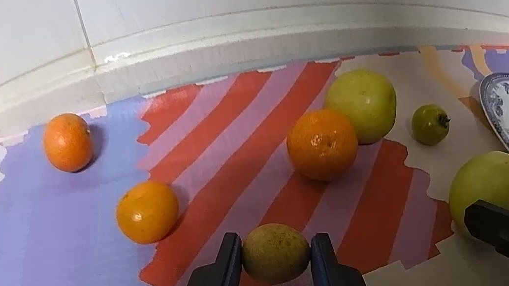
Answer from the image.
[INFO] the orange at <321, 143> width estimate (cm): 3.9
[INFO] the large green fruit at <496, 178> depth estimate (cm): 12.4
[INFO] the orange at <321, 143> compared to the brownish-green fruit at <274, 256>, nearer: brownish-green fruit
